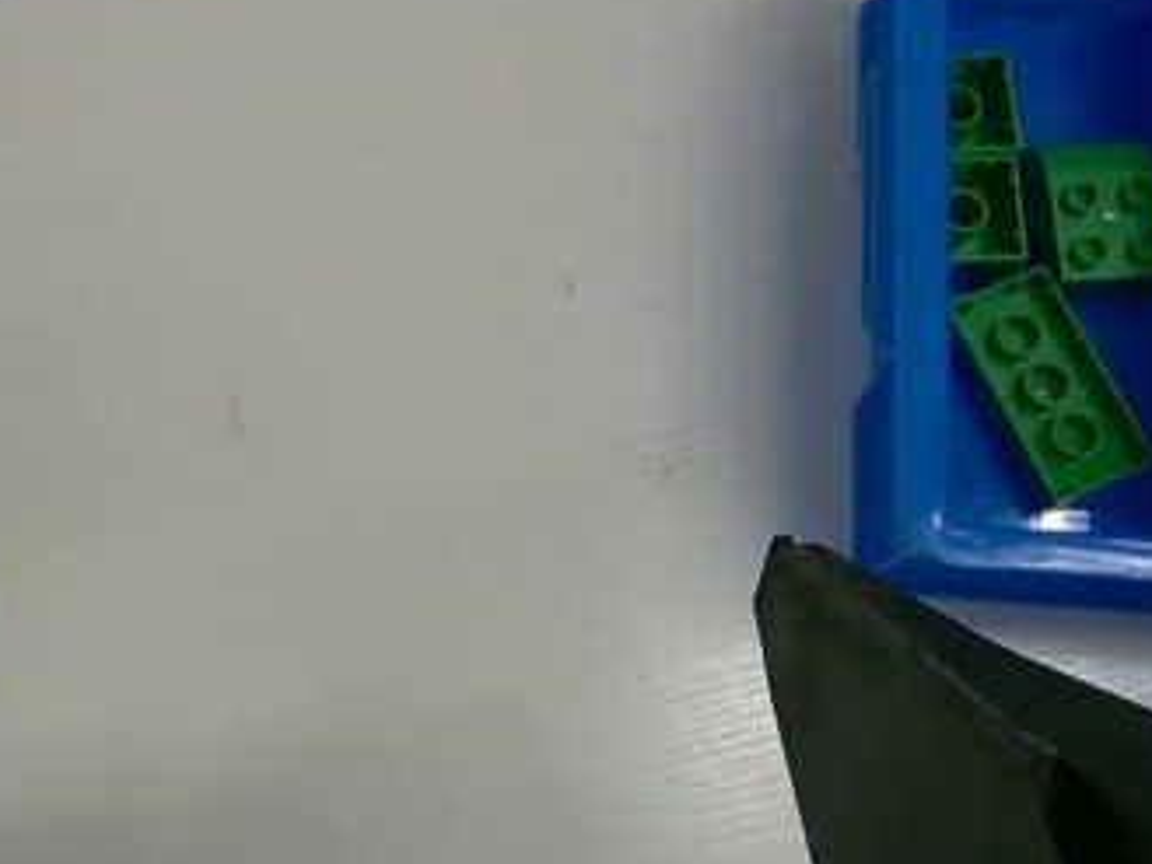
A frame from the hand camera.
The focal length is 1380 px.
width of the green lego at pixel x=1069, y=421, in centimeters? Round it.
Maybe 3 cm.

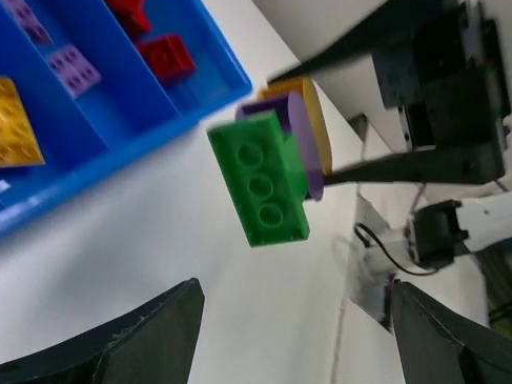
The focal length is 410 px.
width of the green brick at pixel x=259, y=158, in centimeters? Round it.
Maybe 4 cm.

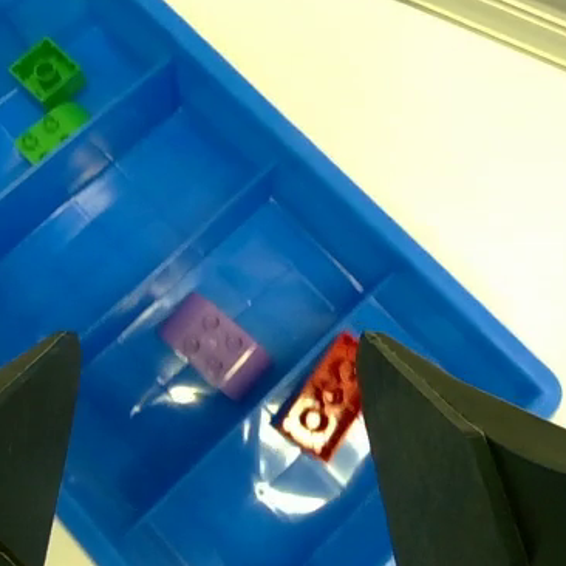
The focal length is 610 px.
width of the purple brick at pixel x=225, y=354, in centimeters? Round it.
Maybe 3 cm.

